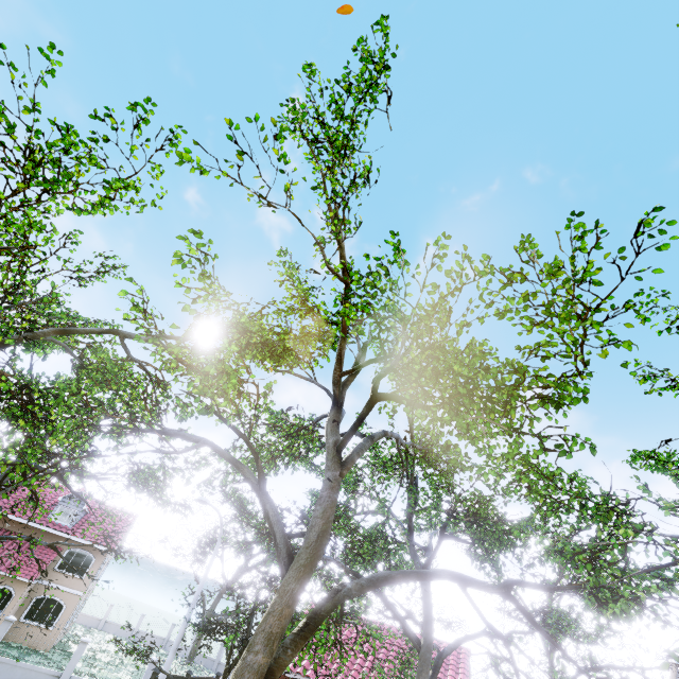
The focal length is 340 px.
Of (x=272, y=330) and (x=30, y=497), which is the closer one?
(x=272, y=330)

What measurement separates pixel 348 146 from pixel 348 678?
78.6 feet

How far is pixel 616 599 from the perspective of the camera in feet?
22.9

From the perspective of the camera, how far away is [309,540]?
5.87 m

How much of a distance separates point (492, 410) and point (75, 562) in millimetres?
33913

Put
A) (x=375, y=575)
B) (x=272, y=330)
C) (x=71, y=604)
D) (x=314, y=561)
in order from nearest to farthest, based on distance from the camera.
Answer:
(x=314, y=561)
(x=375, y=575)
(x=272, y=330)
(x=71, y=604)

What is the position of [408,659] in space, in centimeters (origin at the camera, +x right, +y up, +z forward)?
(280, -1290, 1370)

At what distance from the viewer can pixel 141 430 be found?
9.27 metres

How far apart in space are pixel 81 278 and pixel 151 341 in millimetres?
7799

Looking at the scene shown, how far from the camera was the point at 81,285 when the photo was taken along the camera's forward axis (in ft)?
43.1

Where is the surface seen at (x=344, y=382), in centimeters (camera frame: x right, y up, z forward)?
(13, -116, 916)

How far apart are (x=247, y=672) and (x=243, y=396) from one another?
22.7 feet

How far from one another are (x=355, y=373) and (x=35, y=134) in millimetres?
8729

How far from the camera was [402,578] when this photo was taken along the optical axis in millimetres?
6152

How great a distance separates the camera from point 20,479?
9664 millimetres

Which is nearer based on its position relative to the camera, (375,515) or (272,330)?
(272,330)

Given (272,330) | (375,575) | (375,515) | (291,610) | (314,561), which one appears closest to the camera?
(291,610)

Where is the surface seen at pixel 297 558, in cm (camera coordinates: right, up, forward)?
(-71, -369, 572)

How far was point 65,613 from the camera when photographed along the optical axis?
24.4m

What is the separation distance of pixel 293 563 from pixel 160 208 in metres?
7.67

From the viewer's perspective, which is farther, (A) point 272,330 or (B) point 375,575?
(A) point 272,330

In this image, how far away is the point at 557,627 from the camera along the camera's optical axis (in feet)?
45.0

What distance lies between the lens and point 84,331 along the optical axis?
32.6 ft
